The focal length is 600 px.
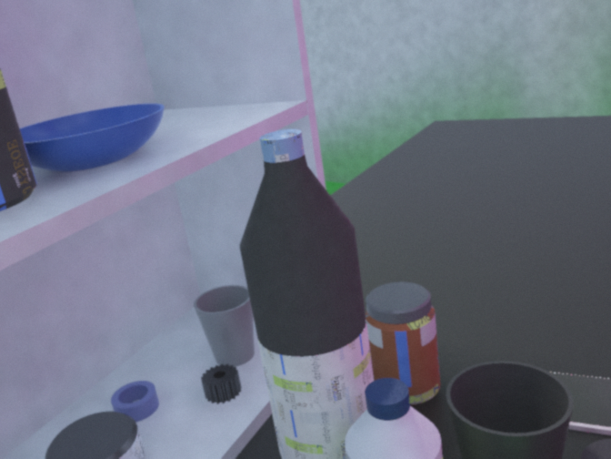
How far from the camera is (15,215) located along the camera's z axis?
0.40 m

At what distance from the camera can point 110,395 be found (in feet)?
2.22

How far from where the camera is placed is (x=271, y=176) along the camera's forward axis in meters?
0.43

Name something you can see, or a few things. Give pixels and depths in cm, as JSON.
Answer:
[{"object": "gear", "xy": [221, 383], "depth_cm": 62.8}, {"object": "bottle", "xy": [305, 304], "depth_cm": 42.7}]

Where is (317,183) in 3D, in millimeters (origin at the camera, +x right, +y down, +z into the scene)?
(9, -33, 434)

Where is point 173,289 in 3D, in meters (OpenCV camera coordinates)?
(-0.179, 0.081, 0.812)

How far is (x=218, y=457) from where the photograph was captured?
0.56 metres

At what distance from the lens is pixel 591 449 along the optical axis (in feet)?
1.56

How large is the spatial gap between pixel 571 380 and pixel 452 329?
158 millimetres

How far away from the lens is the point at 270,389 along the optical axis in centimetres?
48.1

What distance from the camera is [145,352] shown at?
75.3 centimetres

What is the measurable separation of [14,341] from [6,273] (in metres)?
0.07

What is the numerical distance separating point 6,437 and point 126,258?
23.5cm

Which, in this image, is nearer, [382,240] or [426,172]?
[382,240]

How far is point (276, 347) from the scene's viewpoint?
1.474 feet

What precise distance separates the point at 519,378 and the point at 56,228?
37.8cm

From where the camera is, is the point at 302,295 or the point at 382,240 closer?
the point at 302,295

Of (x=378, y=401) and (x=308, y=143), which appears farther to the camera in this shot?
(x=308, y=143)
